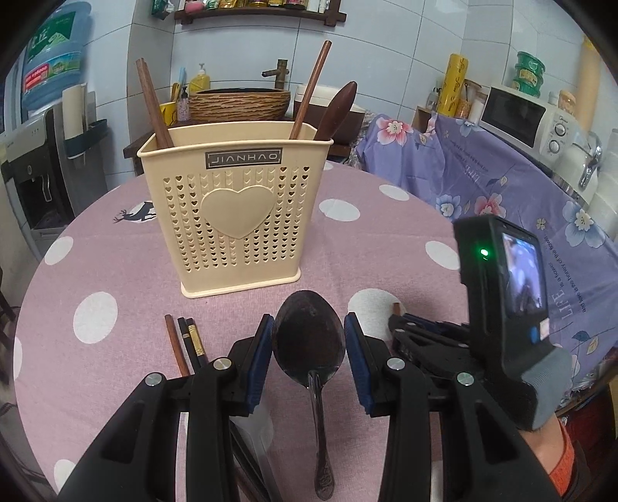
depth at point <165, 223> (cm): 15.8
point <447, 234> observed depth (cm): 39.7
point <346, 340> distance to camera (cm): 10.6
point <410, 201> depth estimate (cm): 47.1
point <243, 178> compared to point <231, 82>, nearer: point <243, 178>
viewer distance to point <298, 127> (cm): 19.9
